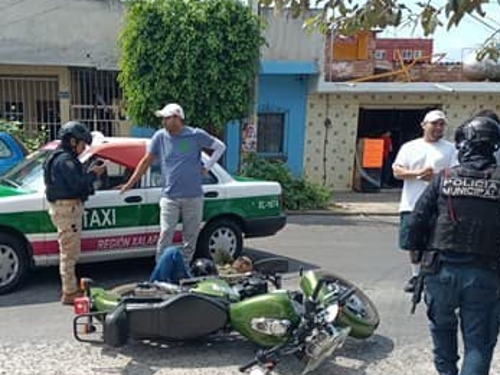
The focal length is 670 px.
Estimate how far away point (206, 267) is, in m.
5.867
